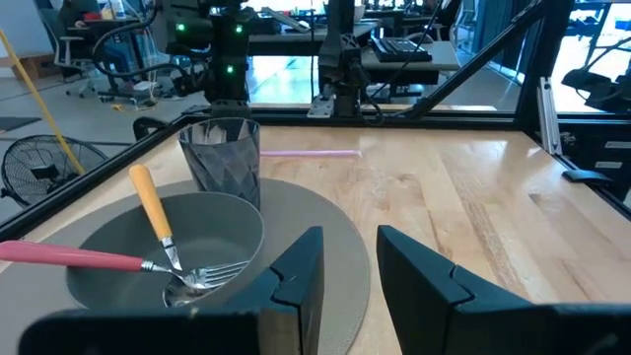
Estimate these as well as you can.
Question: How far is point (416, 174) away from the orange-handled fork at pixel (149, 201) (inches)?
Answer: 15.5

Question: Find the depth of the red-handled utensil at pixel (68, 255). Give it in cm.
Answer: 25.5

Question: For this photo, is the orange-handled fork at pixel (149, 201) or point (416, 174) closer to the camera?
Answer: orange-handled fork at pixel (149, 201)

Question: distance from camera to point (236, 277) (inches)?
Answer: 9.6

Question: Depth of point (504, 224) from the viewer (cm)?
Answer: 40.2

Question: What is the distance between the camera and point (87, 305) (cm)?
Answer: 24.3

